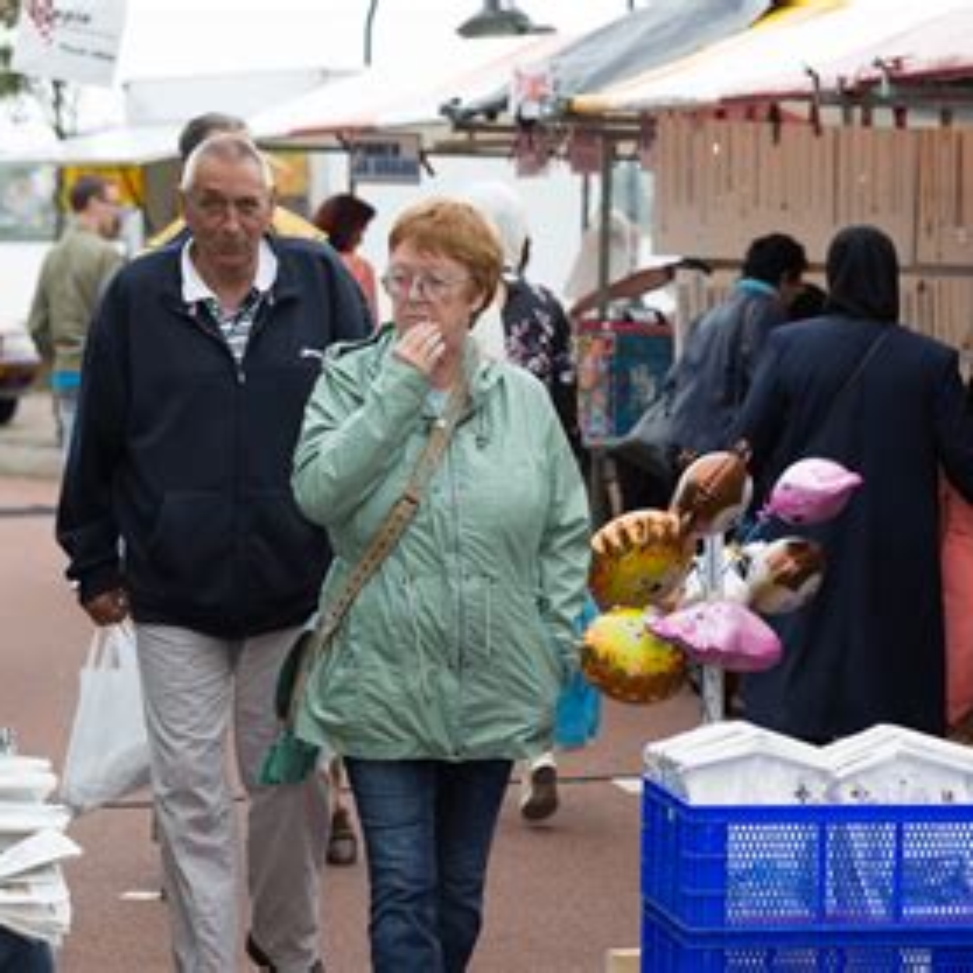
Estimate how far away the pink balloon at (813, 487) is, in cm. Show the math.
Edge pixels: (773, 485), (861, 485)
Real size ~ 18.0 cm
Size in pixels = 861 - 773 = 88 px
Focal length ~ 3360 px
Depth = focal length * real size / size in pixels = 3360 * 18.0 / 88 = 687.3 cm
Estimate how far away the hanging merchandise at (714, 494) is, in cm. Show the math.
Edge pixels: (707, 453), (706, 534)
Real size ~ 16.5 cm
Size in pixels = sqrt((707 - 706)**2 + (534 - 453)**2) = 81 px
Depth = focal length * real size / size in pixels = 3360 * 16.5 / 81 = 684.4 cm
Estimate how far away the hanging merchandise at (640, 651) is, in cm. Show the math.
Edge pixels: (580, 659), (687, 660)
Real size ~ 20.9 cm
Size in pixels = sqrt((687 - 580)**2 + (660 - 659)**2) = 107 px
Depth = focal length * real size / size in pixels = 3360 * 20.9 / 107 = 656.3 cm
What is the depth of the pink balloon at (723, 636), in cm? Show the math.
Edge pixels: (652, 618), (782, 651)
Real size ~ 26.6 cm
Size in pixels = sqrt((782 - 652)**2 + (651 - 618)**2) = 134 px
Depth = focal length * real size / size in pixels = 3360 * 26.6 / 134 = 667.0 cm
